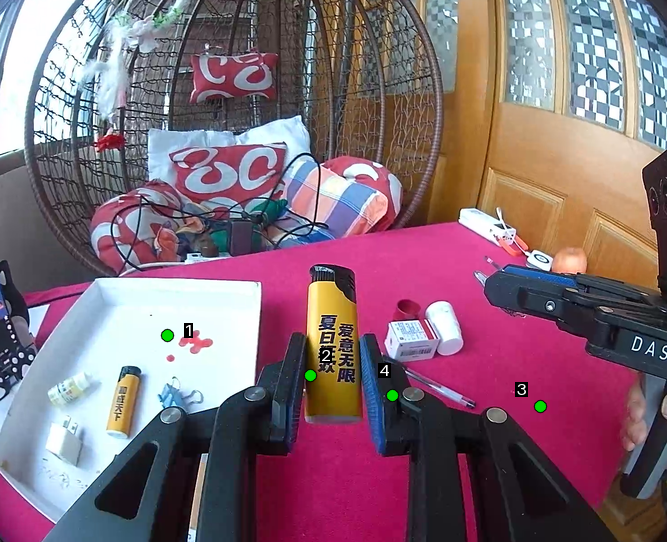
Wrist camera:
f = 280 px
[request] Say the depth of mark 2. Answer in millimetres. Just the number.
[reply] 110
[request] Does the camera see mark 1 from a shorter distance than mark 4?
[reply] nope
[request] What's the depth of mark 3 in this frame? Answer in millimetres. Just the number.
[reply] 217
